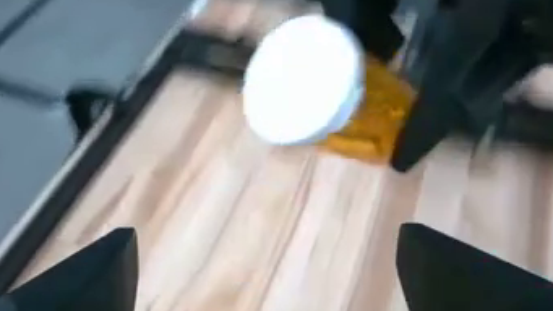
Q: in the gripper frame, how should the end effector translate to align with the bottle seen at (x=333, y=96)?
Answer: I'd say 27 millimeters right and 16 millimeters up.
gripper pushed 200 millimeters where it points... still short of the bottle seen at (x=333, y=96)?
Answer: nope
